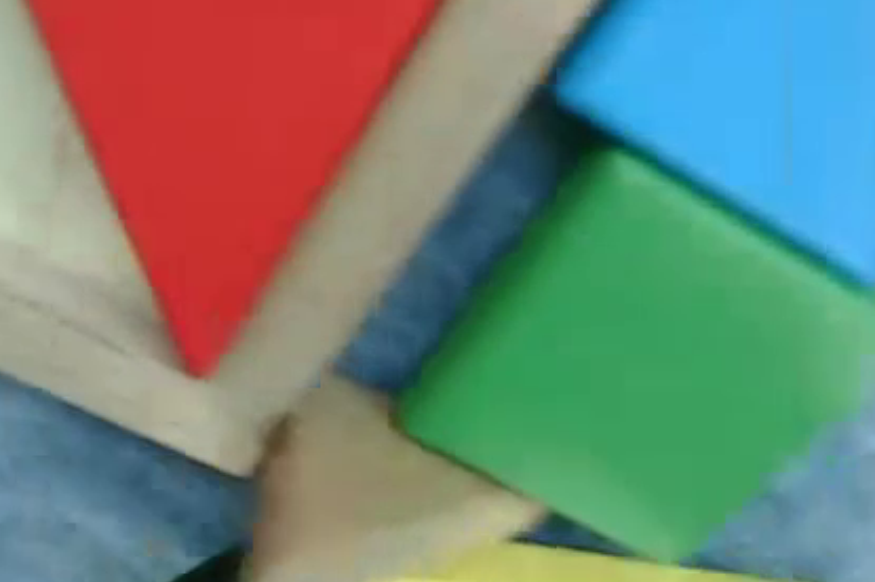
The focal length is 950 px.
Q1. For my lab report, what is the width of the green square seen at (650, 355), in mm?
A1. Something like 35 mm.

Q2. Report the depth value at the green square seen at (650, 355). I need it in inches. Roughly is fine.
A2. It's about 3 in away.

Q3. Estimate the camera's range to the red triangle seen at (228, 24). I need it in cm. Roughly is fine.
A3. 7 cm.

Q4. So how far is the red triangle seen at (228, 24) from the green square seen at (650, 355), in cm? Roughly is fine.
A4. approx 5 cm

